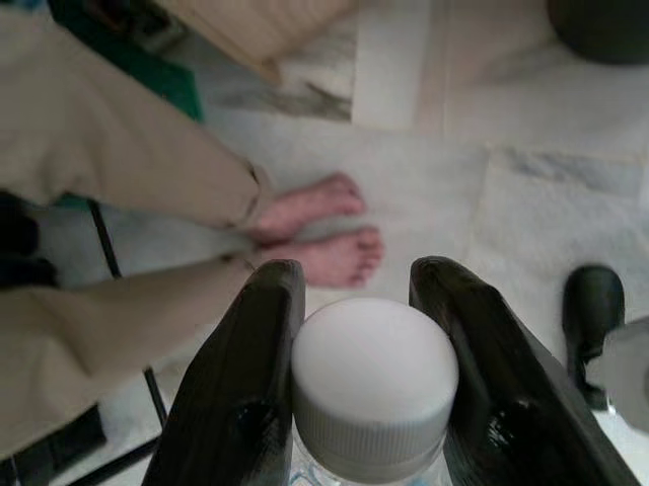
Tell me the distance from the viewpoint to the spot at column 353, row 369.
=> About 2.6 in.
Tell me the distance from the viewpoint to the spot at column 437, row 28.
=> About 24.8 in.
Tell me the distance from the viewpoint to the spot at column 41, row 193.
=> About 12.2 in.
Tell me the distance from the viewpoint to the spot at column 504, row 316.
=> About 2.7 in.
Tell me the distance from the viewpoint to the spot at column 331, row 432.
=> About 2.5 in.
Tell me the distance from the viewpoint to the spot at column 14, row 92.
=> About 10.1 in.
